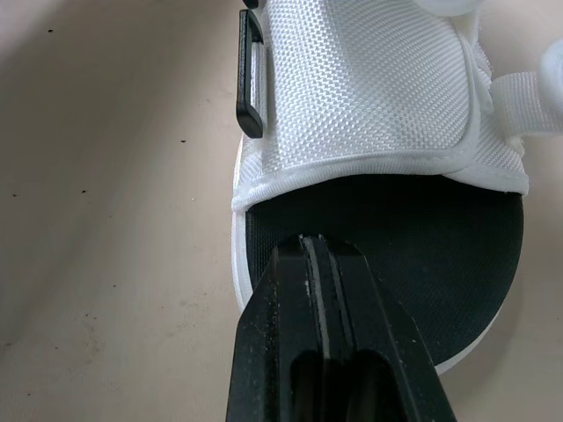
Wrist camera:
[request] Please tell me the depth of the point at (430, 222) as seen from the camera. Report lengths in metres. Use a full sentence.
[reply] From the lens, the point at (430, 222) is about 0.104 m away.
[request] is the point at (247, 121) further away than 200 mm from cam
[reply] no
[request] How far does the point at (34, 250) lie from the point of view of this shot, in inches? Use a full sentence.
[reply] The distance between the lens and the point at (34, 250) is 4.9 in.
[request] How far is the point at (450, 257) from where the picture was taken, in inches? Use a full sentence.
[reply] Relative to the camera, the point at (450, 257) sits at a depth of 4.0 in.
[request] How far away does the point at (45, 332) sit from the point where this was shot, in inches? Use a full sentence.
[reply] The point at (45, 332) has a depth from the camera of 4.5 in.
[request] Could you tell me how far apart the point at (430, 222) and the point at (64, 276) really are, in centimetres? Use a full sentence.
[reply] The vector from the point at (430, 222) to the point at (64, 276) has a length of 12.6 cm.
